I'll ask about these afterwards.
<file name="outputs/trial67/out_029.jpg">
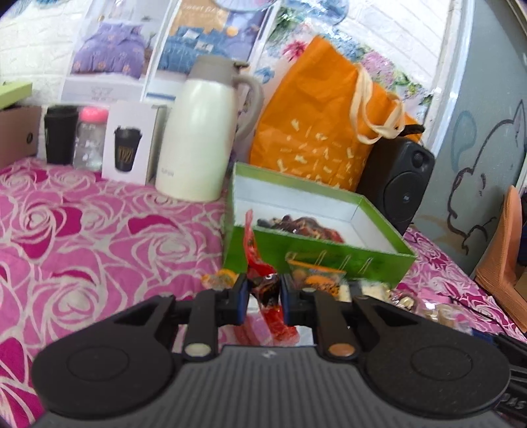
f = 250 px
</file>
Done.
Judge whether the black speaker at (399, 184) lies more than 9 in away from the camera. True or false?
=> true
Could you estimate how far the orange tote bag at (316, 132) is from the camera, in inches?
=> 18.2
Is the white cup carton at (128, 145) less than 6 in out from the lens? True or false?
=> false
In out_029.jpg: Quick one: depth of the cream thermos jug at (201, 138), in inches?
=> 14.8
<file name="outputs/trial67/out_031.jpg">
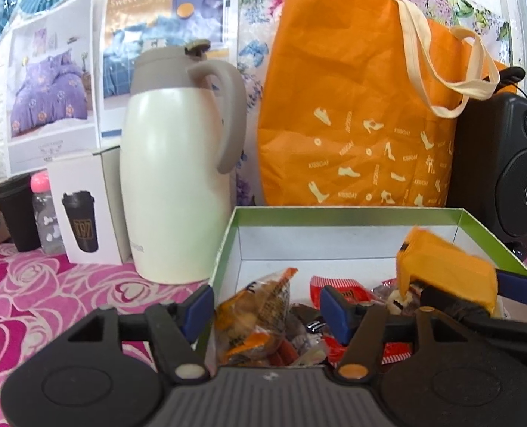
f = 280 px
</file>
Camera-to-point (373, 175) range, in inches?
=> 12.1
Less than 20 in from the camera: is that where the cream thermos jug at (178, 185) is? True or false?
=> true
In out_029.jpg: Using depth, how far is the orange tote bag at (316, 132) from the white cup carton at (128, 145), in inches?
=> 14.1
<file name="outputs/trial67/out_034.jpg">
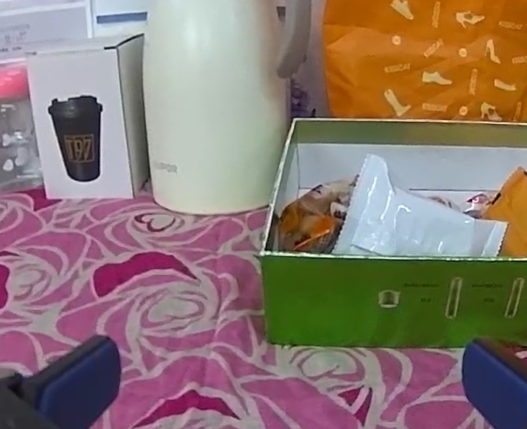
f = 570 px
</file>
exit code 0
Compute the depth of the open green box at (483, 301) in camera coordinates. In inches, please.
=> 12.2
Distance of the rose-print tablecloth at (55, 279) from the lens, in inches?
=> 15.8
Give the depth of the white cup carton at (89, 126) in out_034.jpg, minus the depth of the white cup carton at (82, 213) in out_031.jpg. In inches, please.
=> 8.4
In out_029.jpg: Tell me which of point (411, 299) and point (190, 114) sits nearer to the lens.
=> point (411, 299)
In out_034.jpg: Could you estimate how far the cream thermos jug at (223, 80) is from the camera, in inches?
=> 18.1
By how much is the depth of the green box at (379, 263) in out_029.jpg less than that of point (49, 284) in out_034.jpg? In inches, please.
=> 3.2
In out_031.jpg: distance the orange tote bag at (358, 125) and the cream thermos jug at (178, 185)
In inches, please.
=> 8.1
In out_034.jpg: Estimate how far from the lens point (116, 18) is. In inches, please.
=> 21.8
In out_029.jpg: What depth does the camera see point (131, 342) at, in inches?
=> 2.2
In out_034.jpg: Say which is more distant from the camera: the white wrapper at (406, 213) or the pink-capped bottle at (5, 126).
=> pink-capped bottle
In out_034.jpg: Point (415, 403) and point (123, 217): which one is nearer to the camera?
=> point (415, 403)
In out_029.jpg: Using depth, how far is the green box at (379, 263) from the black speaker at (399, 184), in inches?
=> 9.1
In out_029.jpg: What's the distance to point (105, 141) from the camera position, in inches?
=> 13.8
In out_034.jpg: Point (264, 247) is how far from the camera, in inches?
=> 12.7
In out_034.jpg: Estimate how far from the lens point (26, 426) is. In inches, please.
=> 3.1
